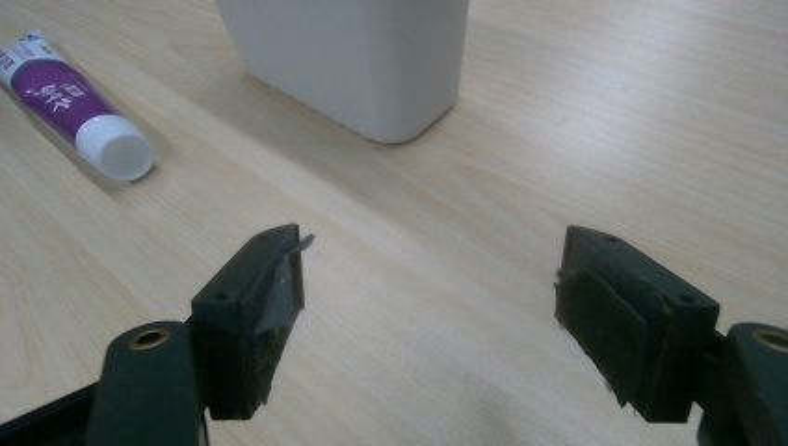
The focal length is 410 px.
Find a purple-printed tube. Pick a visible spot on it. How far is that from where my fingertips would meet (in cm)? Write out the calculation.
Where the fingertips would meet: at (425, 246), depth ≈ 11.2 cm
Purple-printed tube: at (58, 95), depth ≈ 22.6 cm
Forward = object depth − fingertip depth = 22.6 − 11.2 = 11.4 cm
Right of the fingertips ≈ -19.7 cm
Down from the fingertips ≈ -7.8 cm
Straight-line distance = √(forward² + right² + down²) = √(11.4² + (-19.7)² + (-7.8)²) = 24.1 cm
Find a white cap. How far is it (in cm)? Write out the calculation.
Location: (110, 144)
Edges: (97, 166), (135, 128)
Apparent size = √((135 − 97)² + (166 − 128)²) = 54 px
Physical size ≈ 2.6 cm
Distance = focal length × physical size ÷ apparent size = 410 × 2.6 ÷ 54 = 19.7 cm
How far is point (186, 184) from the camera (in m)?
0.21
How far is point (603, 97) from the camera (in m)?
0.24
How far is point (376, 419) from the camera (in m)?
0.14
